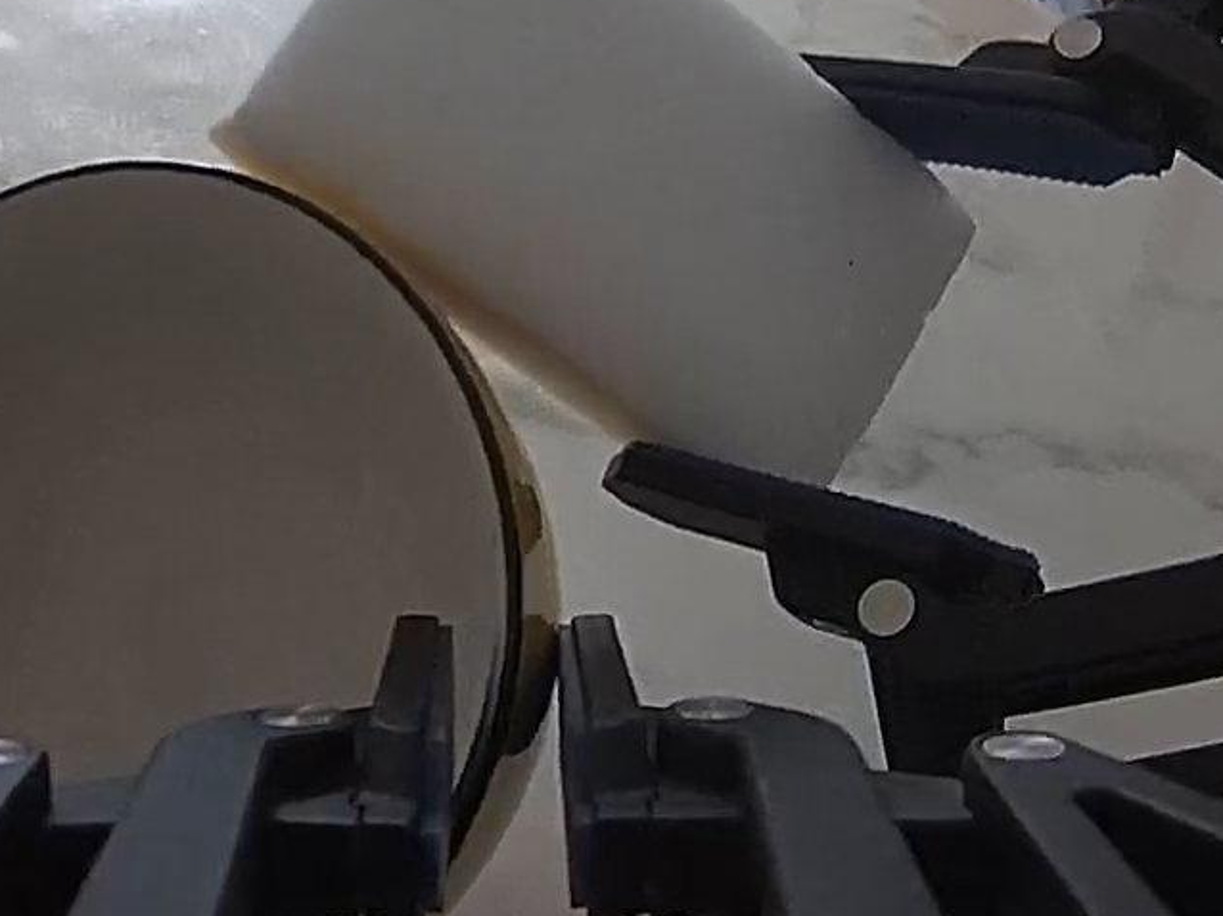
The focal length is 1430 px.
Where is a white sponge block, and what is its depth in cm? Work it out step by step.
Position in the image: (514, 85)
Edges: (496, 341), (735, 10)
Size in pixels = √((735 − 496)² + (341 − 10)²) = 408 px
Actual size ≈ 5.7 cm
Distance = focal length × actual size / size in pixels = 1430 × 5.7 / 408 = 20.0 cm
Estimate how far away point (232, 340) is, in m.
0.161
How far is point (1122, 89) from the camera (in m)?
0.183
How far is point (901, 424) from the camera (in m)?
0.331
